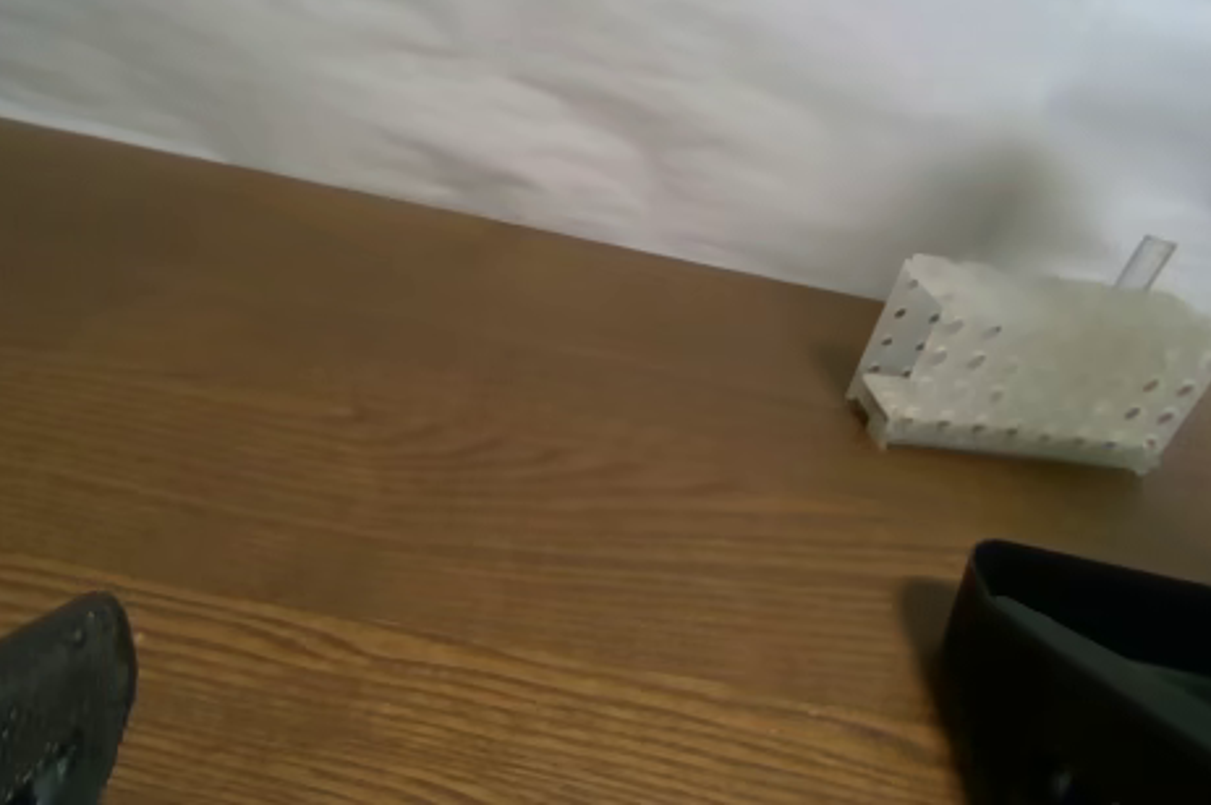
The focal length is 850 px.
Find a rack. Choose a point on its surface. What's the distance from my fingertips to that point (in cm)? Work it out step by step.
Where the fingertips would meet: at (540, 650), depth ≈ 9.6 cm
Rack: at (1042, 356), depth ≈ 44.7 cm
Forward = object depth − fingertip depth = 44.7 − 9.6 = 35.1 cm
Right of the fingertips ≈ 26.7 cm
Down from the fingertips ≈ -2.5 cm
Distance = √(forward² + right² + down²) = √(35.1² + 26.7² + (-2.5)²) = 44.2 cm
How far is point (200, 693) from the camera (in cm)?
27.1
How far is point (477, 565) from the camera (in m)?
0.341
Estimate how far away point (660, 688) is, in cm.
30.6
